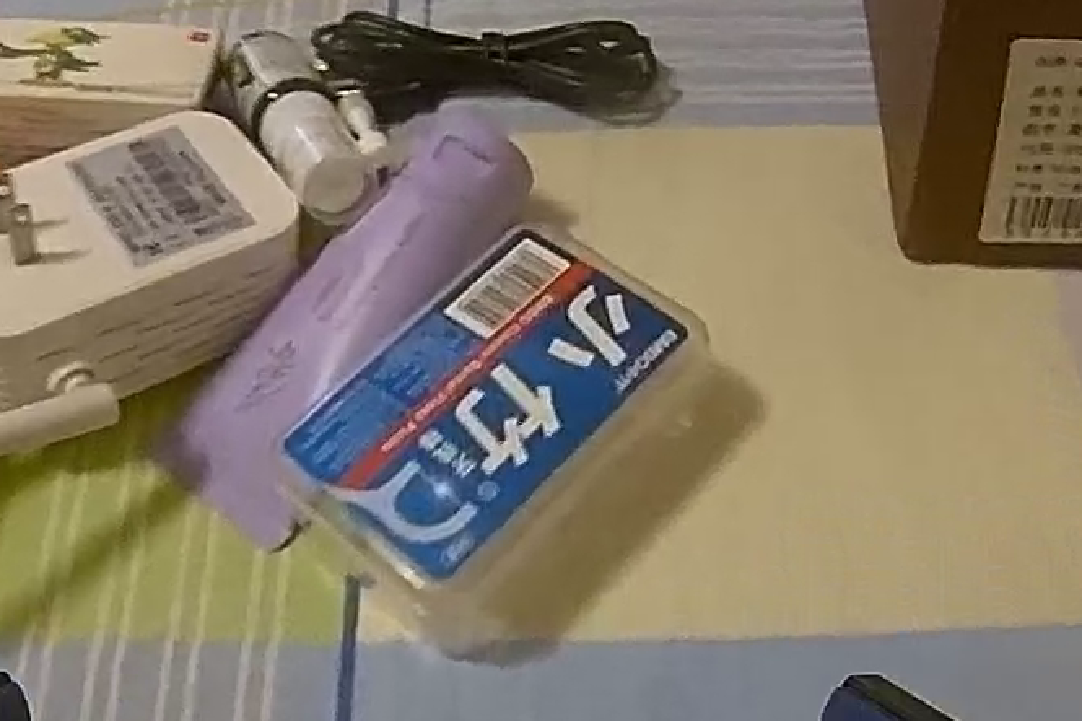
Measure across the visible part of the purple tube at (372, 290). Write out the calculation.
Actual span ≈ 11.4 cm
Endpoints: (215, 508), (495, 120)
Apparent span = √((495 − 215)² + (508 − 120)²) = 478 px
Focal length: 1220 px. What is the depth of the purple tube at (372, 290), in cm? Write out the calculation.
Depth = focal length × actual span / apparent span = 1220 × 11.4 / 478 = 29.1 cm
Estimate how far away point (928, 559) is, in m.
0.242
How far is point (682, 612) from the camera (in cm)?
24.7
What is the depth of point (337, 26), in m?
0.338
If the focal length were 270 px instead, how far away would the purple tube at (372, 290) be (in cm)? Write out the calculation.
Depth = focal length × actual span / apparent span = 270 × 11.4 / 478 = 6.4 cm
